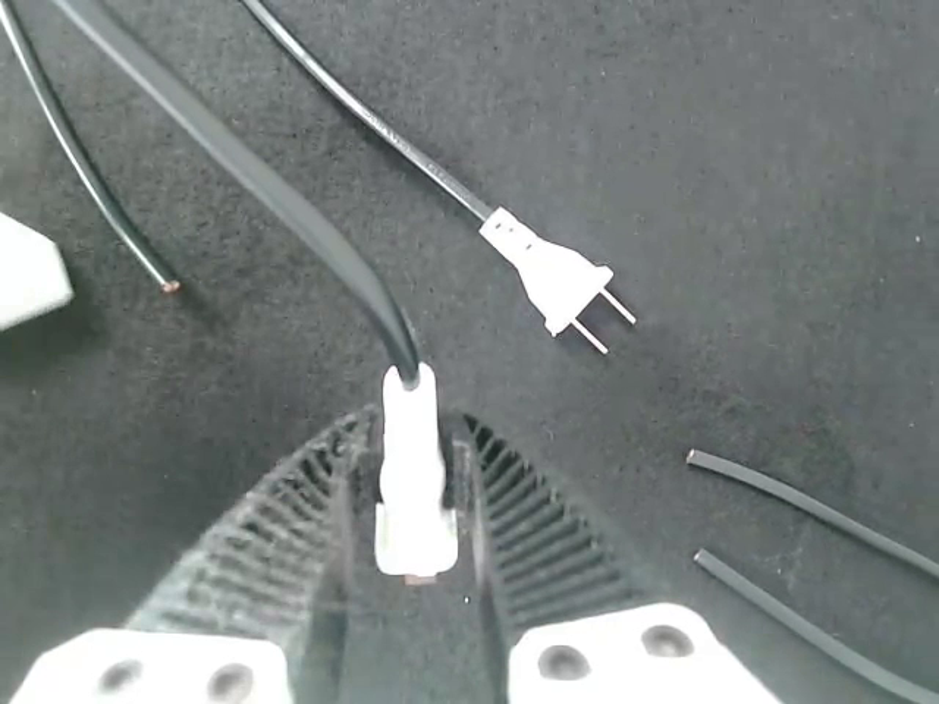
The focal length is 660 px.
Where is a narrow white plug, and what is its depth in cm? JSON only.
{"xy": [562, 282], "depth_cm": 19.2}
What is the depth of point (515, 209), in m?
0.204
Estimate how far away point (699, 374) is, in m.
0.197
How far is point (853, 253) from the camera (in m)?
0.201
